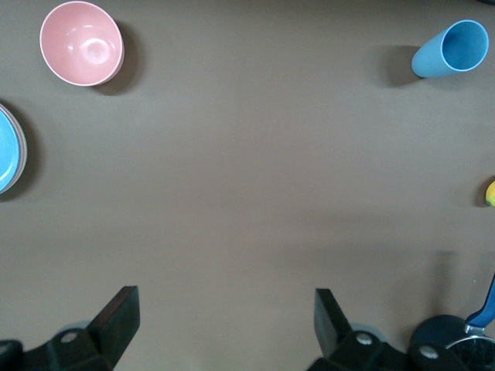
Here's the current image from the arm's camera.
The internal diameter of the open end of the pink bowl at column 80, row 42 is 12.7 centimetres.
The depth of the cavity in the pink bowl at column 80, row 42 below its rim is 4.2 centimetres.
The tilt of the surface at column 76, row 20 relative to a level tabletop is 45°.
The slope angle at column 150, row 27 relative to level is 0°.
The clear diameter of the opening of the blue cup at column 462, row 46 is 7.2 centimetres.
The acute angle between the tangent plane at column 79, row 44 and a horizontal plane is 22°.
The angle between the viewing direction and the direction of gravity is 9°.
